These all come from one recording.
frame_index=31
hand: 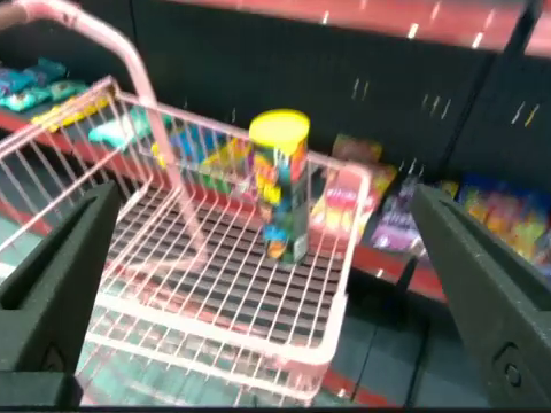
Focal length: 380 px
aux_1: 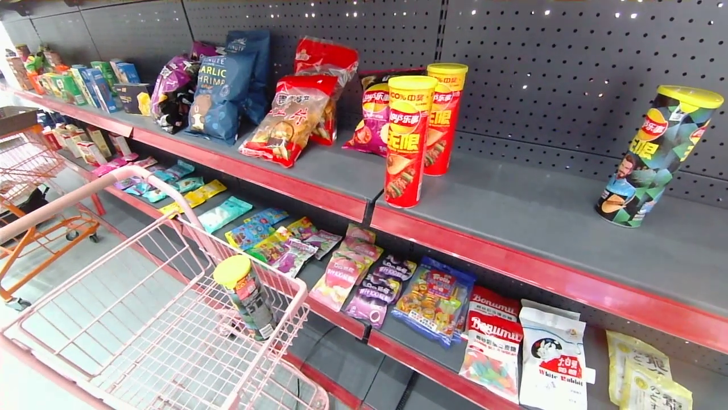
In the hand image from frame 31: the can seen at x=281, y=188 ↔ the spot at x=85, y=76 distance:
101.8 centimetres
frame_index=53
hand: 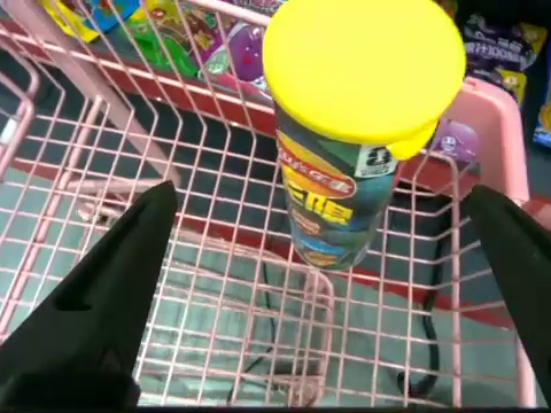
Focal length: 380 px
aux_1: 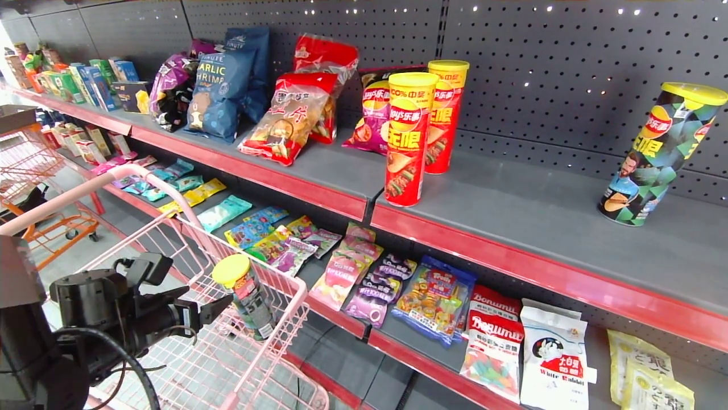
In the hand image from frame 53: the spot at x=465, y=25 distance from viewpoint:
51.7 centimetres
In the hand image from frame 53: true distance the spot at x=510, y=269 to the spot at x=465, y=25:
54.2 centimetres
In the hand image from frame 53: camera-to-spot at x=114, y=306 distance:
8.6 centimetres
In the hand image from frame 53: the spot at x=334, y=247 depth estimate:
23.4 centimetres
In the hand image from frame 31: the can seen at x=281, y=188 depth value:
45.7 centimetres
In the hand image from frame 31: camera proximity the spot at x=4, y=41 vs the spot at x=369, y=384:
the spot at x=369, y=384
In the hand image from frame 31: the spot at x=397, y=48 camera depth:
77.7 centimetres
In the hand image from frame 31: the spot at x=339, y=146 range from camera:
93.6 centimetres
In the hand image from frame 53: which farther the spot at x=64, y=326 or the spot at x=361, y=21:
the spot at x=361, y=21
